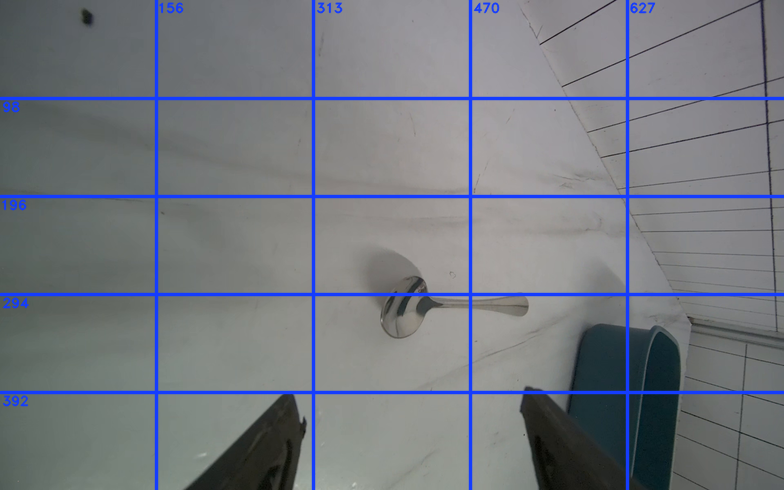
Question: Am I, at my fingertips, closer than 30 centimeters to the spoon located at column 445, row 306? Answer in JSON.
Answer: {"result": true}

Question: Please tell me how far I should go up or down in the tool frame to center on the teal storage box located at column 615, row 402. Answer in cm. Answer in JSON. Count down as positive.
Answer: {"down_cm": 16.9}

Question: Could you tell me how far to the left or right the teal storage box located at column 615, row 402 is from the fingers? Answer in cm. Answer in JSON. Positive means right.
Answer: {"right_cm": 21.1}

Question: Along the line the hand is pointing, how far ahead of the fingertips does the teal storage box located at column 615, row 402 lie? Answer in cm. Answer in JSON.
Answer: {"result_cm": 11.8}

